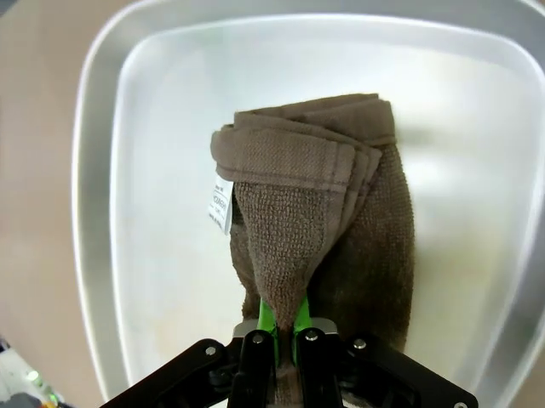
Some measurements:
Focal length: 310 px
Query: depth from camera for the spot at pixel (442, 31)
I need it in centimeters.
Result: 10.7
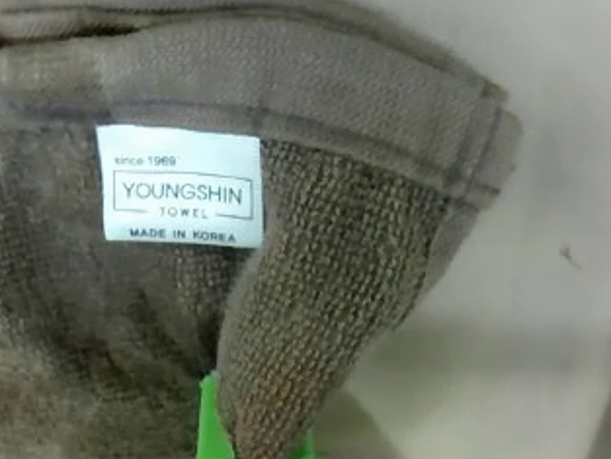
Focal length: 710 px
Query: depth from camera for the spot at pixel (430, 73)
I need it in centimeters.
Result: 12.4
